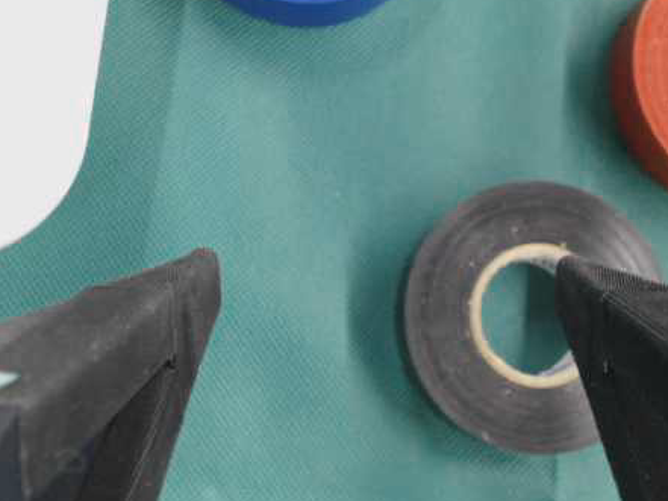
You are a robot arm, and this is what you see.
Question: Pixel <287, 368> is how far from the camera in centimetres? Reply in plain English.
Answer: Relative to the camera, pixel <287, 368> sits at a depth of 25.4 cm.

Question: The black roll at <446, 318> is how far from the camera in centimetres? Reply in plain English.
Answer: Relative to the camera, the black roll at <446, 318> sits at a depth of 24.2 cm.

Question: Pixel <261, 202> is how far from the camera in centimetres? Reply in plain English.
Answer: Relative to the camera, pixel <261, 202> sits at a depth of 25.9 cm.

Question: Pixel <12, 97> is how far from the camera in centimetres? Reply in plain English.
Answer: Relative to the camera, pixel <12, 97> sits at a depth of 25.3 cm.

Question: Pixel <274, 482> is how far from the camera in centimetres? Reply in plain English.
Answer: Relative to the camera, pixel <274, 482> sits at a depth of 24.9 cm.

Question: Pixel <617, 200> is how far from the camera in centimetres? Reply in plain English.
Answer: Relative to the camera, pixel <617, 200> sits at a depth of 27.0 cm.

Question: depth from camera for pixel <488, 124>
Use centimetres. Reply in plain English.
Answer: Relative to the camera, pixel <488, 124> sits at a depth of 26.9 cm.

Question: depth from camera for pixel <199, 123>
Use centimetres. Reply in plain English.
Answer: The estimated depth of pixel <199, 123> from the camera is 26.0 cm.

